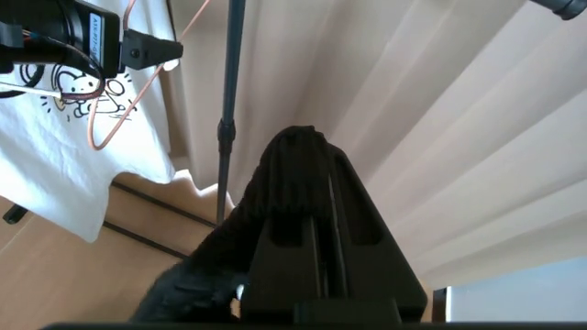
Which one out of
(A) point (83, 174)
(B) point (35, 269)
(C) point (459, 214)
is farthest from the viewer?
(B) point (35, 269)

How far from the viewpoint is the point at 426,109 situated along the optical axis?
2.059ft

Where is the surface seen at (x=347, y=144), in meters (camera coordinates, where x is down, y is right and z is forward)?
(-0.056, 0.147, 0.814)

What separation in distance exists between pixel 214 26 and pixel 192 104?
267 mm

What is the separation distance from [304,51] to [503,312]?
1.057 m

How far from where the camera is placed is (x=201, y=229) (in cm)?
127.1

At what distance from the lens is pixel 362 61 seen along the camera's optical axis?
0.592 m

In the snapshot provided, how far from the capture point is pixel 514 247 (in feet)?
3.101

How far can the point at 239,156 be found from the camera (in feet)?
3.355

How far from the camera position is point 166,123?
89.1 centimetres

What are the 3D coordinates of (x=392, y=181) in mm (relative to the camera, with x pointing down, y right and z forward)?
(49, 290, 875)

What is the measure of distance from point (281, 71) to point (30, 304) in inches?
45.26

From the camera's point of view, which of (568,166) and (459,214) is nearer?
(568,166)

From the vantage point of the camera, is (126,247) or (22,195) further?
(126,247)

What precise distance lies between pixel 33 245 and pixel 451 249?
60.66 inches

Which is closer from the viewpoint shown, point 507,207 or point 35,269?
point 507,207

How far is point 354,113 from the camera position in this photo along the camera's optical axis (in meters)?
0.698

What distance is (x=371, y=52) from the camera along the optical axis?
56.8 centimetres

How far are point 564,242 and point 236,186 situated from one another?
1.060 meters

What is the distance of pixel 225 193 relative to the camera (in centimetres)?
75.5

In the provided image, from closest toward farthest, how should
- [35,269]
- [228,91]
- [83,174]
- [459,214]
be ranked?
[228,91]
[83,174]
[459,214]
[35,269]

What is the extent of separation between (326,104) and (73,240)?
1101mm

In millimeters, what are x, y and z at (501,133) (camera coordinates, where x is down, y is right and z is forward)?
(-67, 439, 628)
